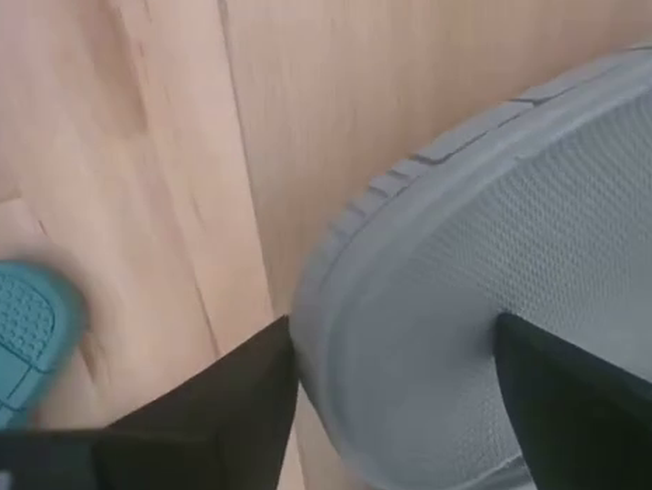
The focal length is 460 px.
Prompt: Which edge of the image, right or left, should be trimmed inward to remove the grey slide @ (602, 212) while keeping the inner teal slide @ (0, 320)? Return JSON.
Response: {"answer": "right"}

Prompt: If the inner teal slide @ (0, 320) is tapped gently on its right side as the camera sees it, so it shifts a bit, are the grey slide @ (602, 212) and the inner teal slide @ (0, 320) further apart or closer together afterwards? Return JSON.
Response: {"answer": "further apart"}

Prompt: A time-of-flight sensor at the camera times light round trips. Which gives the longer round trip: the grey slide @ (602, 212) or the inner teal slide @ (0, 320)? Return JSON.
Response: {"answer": "the inner teal slide"}

